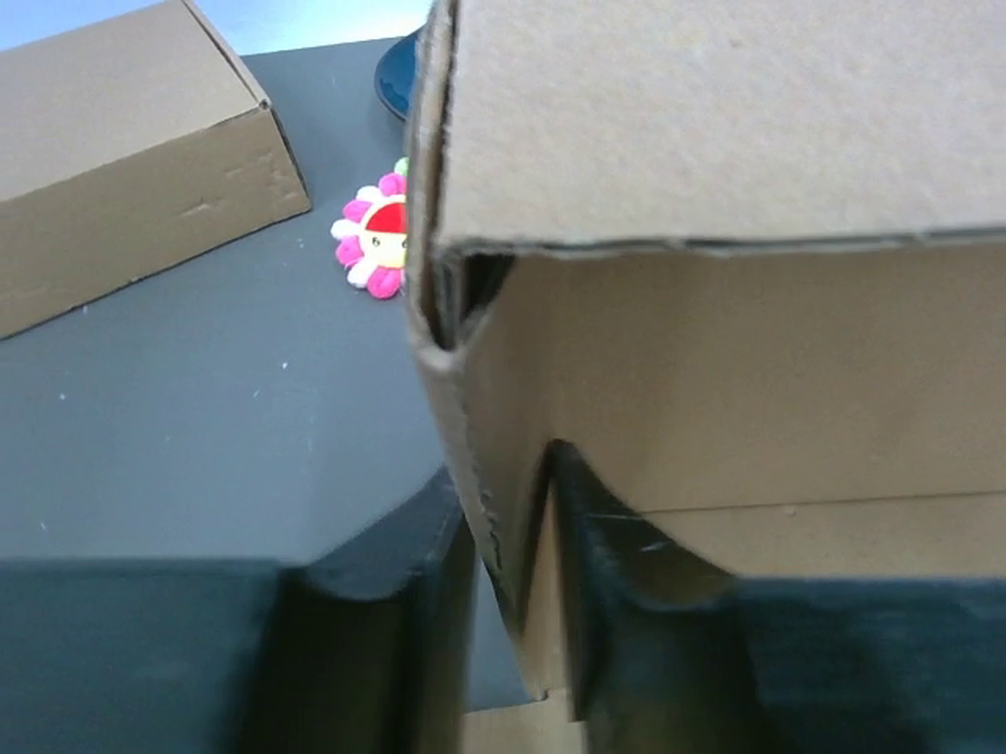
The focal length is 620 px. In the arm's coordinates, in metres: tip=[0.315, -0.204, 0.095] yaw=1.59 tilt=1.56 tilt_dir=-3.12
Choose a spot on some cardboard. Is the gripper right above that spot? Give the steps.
Cardboard: pixel (760, 338)
Going straight down, the gripper lands at: (514, 457)
Error right in the picture ≈ 0.061 m
Error up in the picture ≈ 0.025 m
Picture right, in the arm's axes = (cos(yaw), sin(yaw)) = (cos(1.59), sin(1.59)) = (-0.019, 1.000)
Picture up, in the arm's axes = (-sin(yaw), cos(yaw)) = (-1.000, -0.019)
Move = error right × picture right + error up × picture up = 0.061 × (-0.019, 1.000) + 0.025 × (-1.000, -0.019) = (-0.026, 0.061) m
New position = tip + move = (0.315, -0.204) + (-0.026, 0.061) = (0.289, -0.143) m
Length of the move = √((-0.026)² + 0.061²) = 0.066 m
Lined up (within 0.02 m)? 0.066 ≥ 0.02, so no
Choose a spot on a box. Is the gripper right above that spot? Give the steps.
Box: pixel (145, 156)
Going straight down, the gripper lands at: (514, 457)
Error right in the picture ≈ -0.179 m
Error up in the picture ≈ 0.185 m
Picture right, in the arm's axes = (cos(yaw), sin(yaw)) = (cos(1.59), sin(1.59)) = (-0.019, 1.000)
Picture up, in the arm's axes = (-sin(yaw), cos(yaw)) = (-1.000, -0.019)
Move = error right × picture right + error up × picture up = -0.179 × (-0.019, 1.000) + 0.185 × (-1.000, -0.019) = (-0.182, -0.183) m
New position = tip + move = (0.315, -0.204) + (-0.182, -0.183) = (0.133, -0.387) m
Length of the move = √((-0.182)² + (-0.183)²) = 0.258 m
Lined up (within 0.02 m)? 0.258 ≥ 0.02, so no
